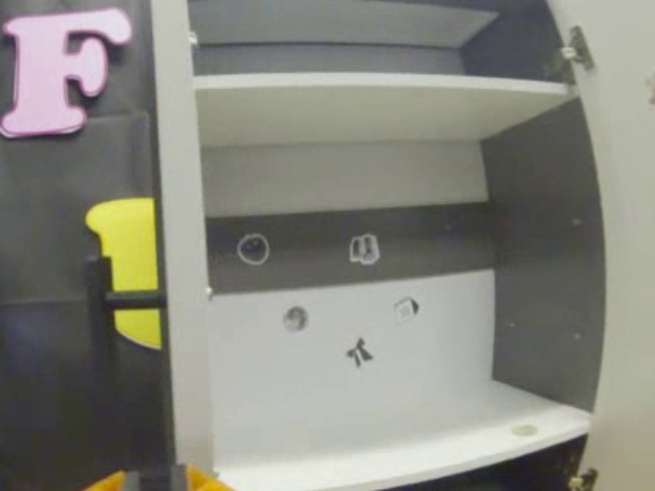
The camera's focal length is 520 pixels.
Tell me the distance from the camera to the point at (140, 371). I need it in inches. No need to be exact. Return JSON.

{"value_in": 35}

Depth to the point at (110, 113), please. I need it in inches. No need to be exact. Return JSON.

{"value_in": 36}

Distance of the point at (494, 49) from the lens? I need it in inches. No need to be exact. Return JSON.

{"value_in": 28}

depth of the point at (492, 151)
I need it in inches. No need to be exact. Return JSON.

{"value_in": 31}

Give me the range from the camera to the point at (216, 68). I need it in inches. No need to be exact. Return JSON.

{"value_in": 26}

